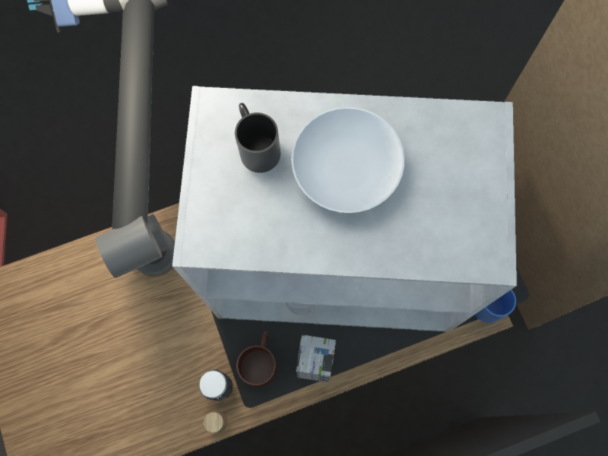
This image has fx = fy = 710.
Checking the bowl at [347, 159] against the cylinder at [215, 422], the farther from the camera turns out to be the cylinder.
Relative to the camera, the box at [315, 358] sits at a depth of five feet.
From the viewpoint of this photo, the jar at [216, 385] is five feet away.
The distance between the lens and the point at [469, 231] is four feet.
